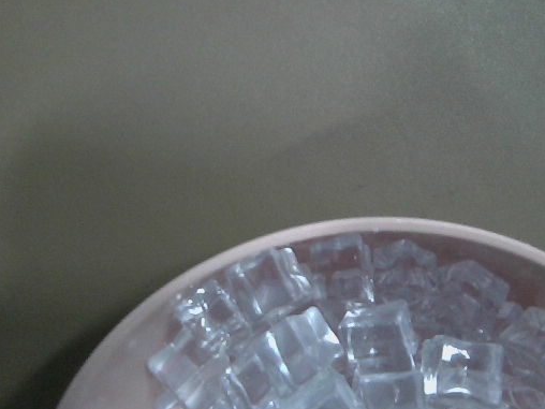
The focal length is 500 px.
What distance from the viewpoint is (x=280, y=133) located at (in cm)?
22.3

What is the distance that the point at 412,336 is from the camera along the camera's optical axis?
18.2cm

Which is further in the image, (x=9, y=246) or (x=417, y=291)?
(x=9, y=246)

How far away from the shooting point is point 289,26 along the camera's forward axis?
216mm

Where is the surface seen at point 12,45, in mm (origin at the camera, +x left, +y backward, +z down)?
(113, -220, -69)

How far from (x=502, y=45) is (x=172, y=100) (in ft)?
0.487

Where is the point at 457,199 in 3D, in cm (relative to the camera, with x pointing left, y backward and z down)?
(-8.5, -22.6, -0.2)

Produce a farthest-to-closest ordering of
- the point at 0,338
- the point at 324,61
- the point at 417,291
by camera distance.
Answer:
the point at 0,338, the point at 324,61, the point at 417,291

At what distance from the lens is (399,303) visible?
0.616 feet

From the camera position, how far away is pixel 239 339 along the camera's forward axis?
0.184 m

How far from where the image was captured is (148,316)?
0.135m

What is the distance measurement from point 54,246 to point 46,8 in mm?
105

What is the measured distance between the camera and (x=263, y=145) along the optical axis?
224 mm

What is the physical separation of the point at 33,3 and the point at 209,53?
78 mm

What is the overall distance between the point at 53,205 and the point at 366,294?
0.477 feet

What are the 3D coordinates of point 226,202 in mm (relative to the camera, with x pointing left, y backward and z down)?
(21, -227, -1)

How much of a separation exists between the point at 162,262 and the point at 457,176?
141 mm

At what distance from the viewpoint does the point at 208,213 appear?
0.749 feet

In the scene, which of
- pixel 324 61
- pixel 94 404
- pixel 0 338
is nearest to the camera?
pixel 94 404

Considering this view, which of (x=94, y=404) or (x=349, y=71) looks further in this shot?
(x=349, y=71)

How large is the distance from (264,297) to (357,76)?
0.351 ft

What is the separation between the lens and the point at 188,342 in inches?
7.35

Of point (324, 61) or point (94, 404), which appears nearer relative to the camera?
point (94, 404)
